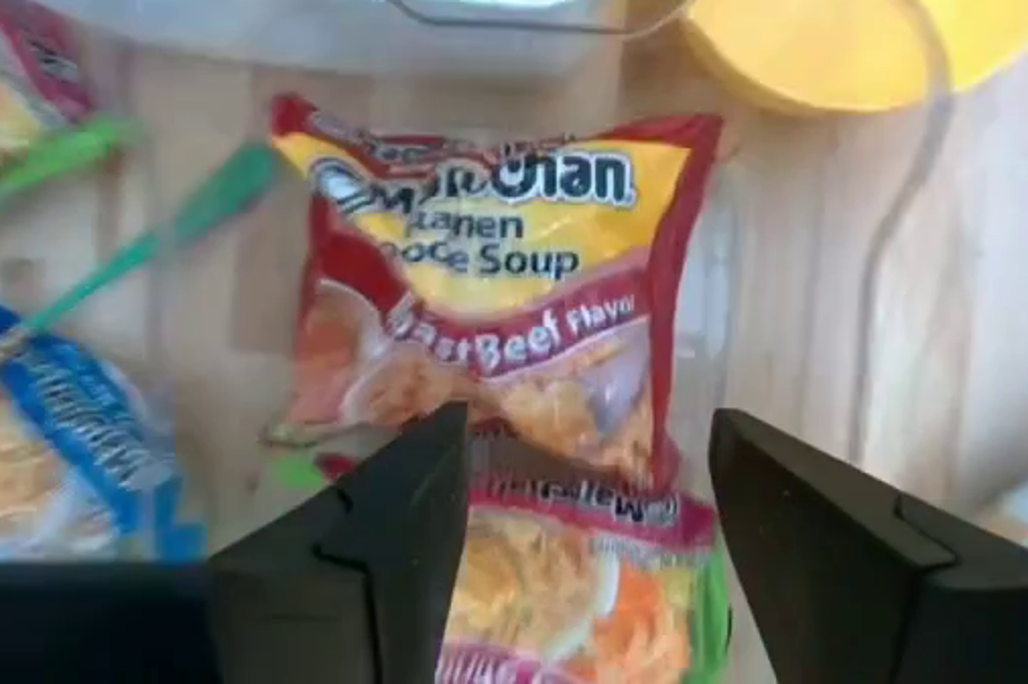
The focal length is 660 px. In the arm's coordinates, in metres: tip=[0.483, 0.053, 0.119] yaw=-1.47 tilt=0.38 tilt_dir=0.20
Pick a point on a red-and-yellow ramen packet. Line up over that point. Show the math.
Red-and-yellow ramen packet: at (494, 299)
Spot straight below the gripper: (582, 392)
Offset right in the picture ≈ -0.024 m
Offset up in the picture ≈ 0.025 m
Picture right, in the arm's axes = (cos(yaw), sin(yaw)) = (cos(-1.47), sin(-1.47)) = (0.101, -0.995)
Picture up, in the arm's axes = (-sin(yaw), cos(yaw)) = (0.995, 0.101)
Move = offset right · picture right + offset up · picture up = -0.024 · (0.101, -0.995) + 0.025 · (0.995, 0.101) = (0.022, 0.026) m
Target = tip + move = (0.483, 0.053) + (0.022, 0.026) = (0.505, 0.079) m
Distance to move = √(0.022² + 0.026²) = 0.034 m
Lined up before moving (within 0.02 m)? 0.034 ≥ 0.02, so no
